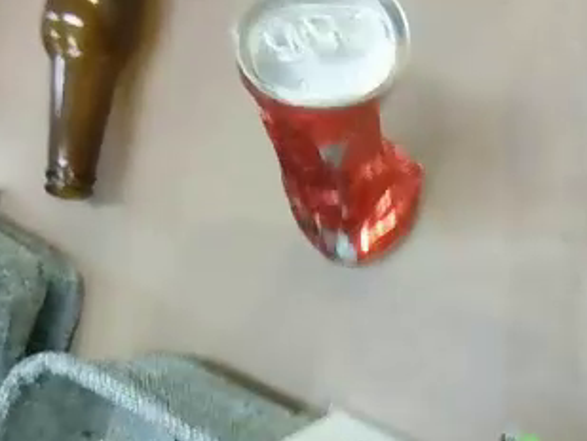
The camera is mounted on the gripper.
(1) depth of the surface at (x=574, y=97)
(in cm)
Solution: 28.4 cm
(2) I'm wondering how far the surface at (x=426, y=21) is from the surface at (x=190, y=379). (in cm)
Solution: 19.6 cm
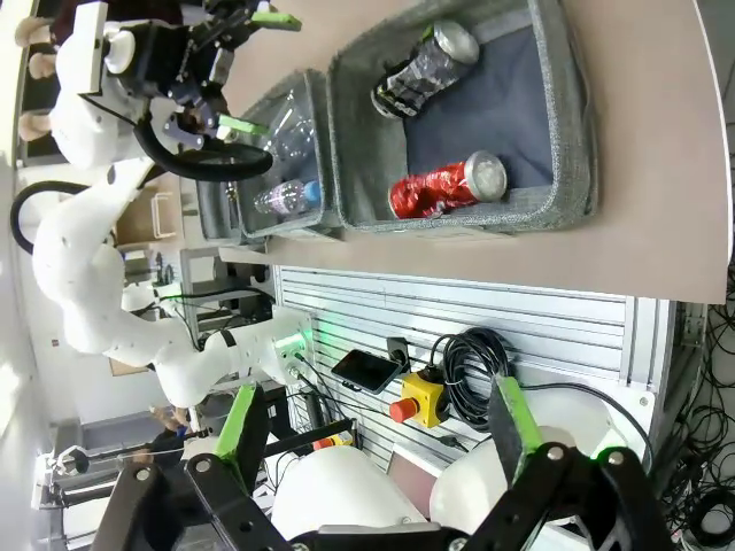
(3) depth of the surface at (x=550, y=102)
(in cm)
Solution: 26.0 cm
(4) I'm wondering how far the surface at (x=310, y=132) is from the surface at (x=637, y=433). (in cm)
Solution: 66.6 cm
